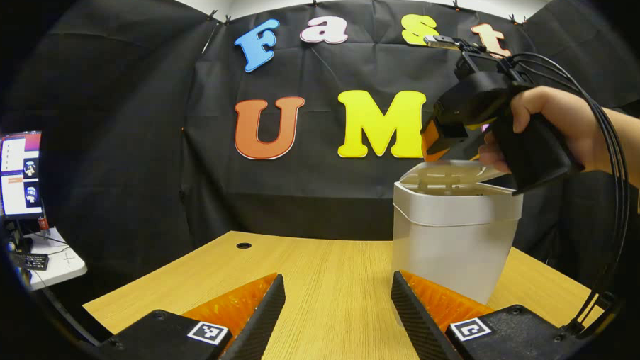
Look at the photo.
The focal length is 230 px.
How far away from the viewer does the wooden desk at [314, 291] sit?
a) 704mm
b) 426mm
b) 426mm

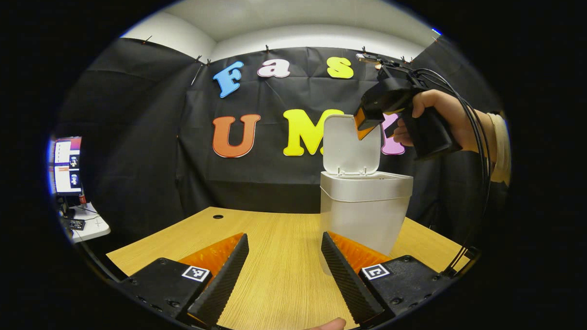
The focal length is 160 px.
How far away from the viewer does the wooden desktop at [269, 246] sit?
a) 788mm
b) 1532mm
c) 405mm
c) 405mm

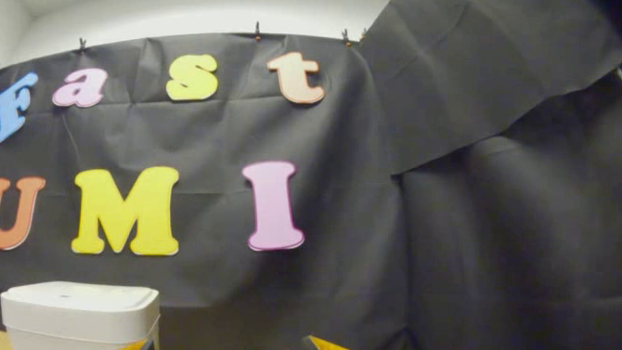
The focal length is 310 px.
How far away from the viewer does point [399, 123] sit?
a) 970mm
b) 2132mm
a) 970mm

